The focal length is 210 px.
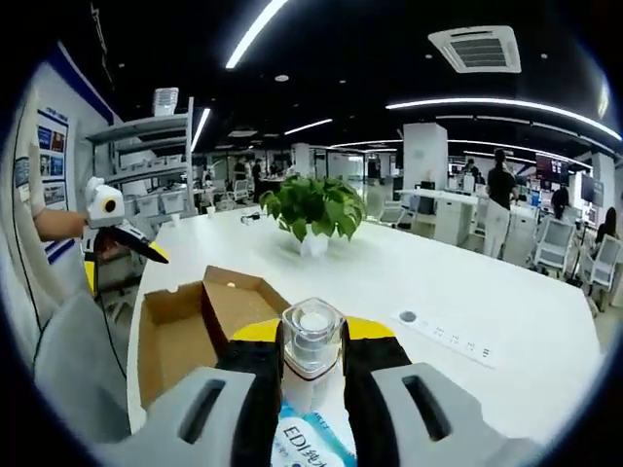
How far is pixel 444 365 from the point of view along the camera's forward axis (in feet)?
0.82

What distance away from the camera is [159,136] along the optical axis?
2375 millimetres

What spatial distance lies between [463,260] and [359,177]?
5349 millimetres

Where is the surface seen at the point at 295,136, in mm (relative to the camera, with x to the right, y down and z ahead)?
(-525, -2813, 5732)

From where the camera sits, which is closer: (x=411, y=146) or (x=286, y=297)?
(x=286, y=297)

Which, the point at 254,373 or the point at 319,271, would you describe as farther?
the point at 319,271

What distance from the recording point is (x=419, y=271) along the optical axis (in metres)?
0.60

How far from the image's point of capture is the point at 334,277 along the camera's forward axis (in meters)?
0.60

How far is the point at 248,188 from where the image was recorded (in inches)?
222.55

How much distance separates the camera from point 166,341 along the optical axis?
30.3 centimetres

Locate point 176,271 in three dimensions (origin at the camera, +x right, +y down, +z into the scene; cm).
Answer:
(-49.0, 15.1, 61.1)

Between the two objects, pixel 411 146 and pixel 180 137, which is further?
pixel 411 146

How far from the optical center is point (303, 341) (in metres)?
0.09

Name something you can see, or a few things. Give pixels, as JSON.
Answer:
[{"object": "clear-capped bottle", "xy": [311, 342]}]

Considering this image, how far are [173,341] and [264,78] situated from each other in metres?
3.58

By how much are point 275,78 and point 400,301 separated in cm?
349.3

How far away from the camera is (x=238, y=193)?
5.46 metres

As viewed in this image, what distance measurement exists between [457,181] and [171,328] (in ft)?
18.88
